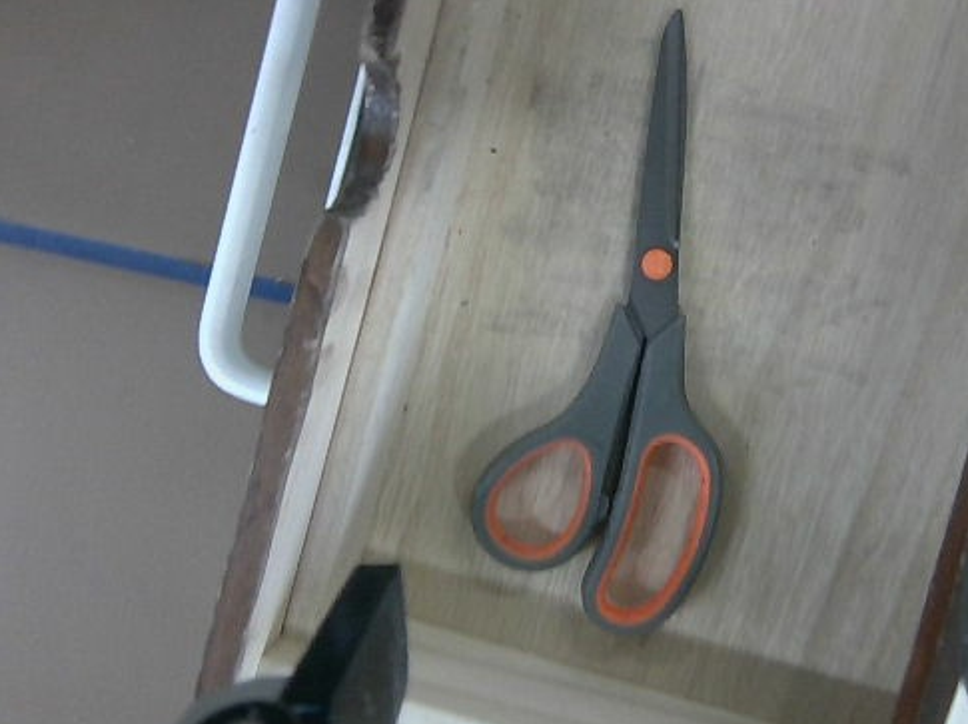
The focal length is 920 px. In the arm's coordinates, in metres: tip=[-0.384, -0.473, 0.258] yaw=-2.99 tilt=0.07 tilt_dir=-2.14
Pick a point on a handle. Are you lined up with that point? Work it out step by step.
Handle: pixel (647, 563)
Going straight down, the gripper lands at: (630, 483)
Error right in the picture: about 0.006 m
Error up in the picture: about -0.027 m
Picture right, in the arm's axes = (cos(yaw), sin(yaw)) = (cos(-2.99), sin(-2.99)) = (-0.989, -0.151)
Picture up, in the arm's axes = (-sin(yaw), cos(yaw)) = (0.151, -0.989)
Move = error right * picture right + error up * picture up = 0.006 * (-0.989, -0.151) + (-0.027) * (0.151, -0.989) = (-0.010, 0.026) m
Target = tip + move = (-0.384, -0.473) + (-0.010, 0.026) = (-0.394, -0.447) m
Distance to move = sqrt((-0.010)^2 + 0.026^2) = 0.028 m
Lined up (within 0.02 m)? 0.028 >= 0.02, so no
